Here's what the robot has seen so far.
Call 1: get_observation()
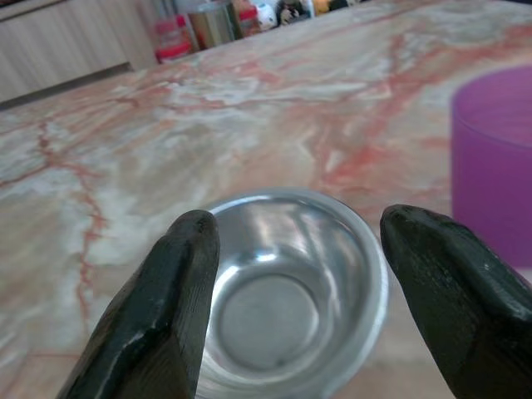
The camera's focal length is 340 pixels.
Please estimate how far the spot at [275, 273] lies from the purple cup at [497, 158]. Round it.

0.13 metres

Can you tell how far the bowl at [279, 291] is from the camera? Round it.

0.19 metres

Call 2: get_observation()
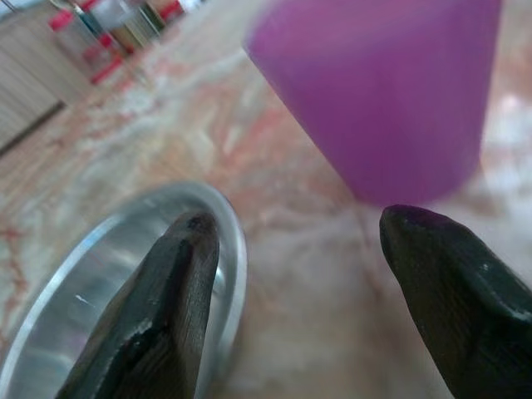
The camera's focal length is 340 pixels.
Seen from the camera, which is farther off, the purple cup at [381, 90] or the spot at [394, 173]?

the spot at [394, 173]

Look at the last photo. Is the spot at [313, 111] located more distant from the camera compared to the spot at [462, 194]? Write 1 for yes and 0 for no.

0

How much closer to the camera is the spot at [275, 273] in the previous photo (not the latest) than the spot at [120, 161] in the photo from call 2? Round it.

0.13 metres

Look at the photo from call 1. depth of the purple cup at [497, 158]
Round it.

0.13 metres

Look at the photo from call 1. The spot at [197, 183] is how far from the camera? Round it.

0.31 metres

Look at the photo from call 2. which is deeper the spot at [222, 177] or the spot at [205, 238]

the spot at [222, 177]

